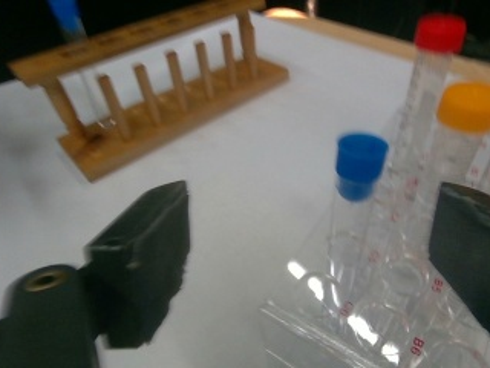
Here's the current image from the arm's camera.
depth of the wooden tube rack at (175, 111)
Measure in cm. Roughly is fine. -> approx. 33 centimetres
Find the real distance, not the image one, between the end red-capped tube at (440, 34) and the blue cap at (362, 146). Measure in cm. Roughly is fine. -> approx. 8 centimetres
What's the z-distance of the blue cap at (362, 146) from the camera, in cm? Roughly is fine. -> approx. 11 centimetres
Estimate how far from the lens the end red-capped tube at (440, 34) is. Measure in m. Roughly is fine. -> approx. 0.15 metres
